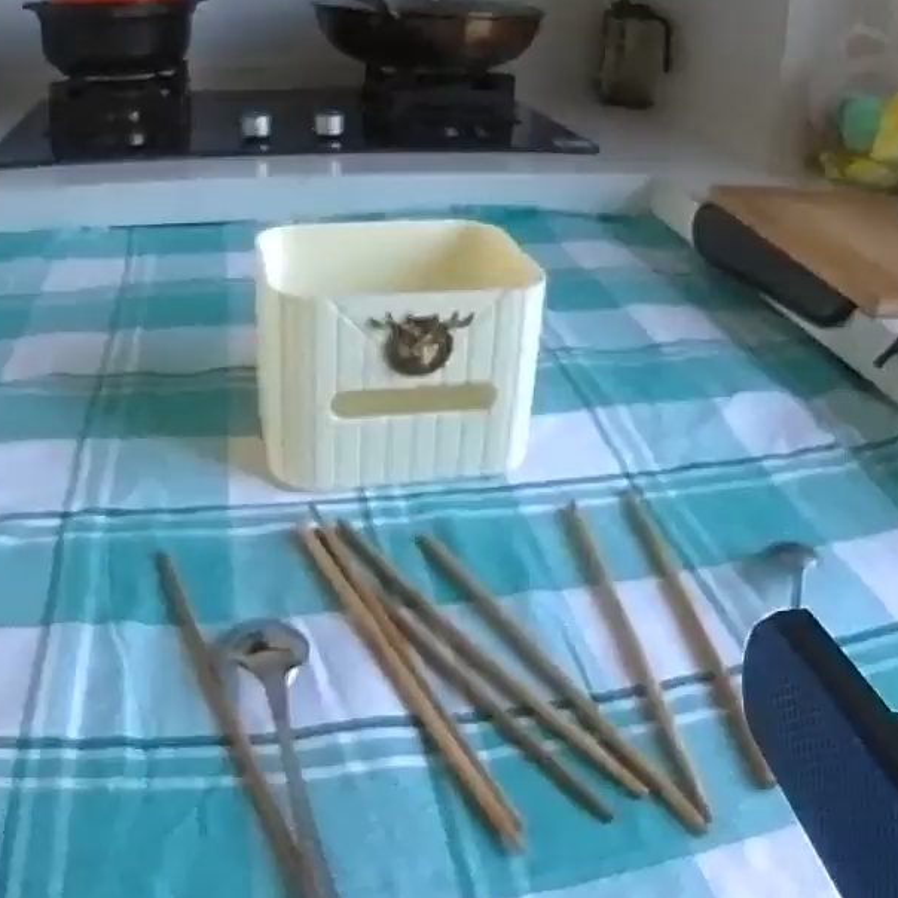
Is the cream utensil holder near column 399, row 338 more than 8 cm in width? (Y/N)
Y
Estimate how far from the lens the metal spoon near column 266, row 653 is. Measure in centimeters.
41.4 cm
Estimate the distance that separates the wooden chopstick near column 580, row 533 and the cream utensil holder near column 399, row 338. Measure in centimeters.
15.2 cm
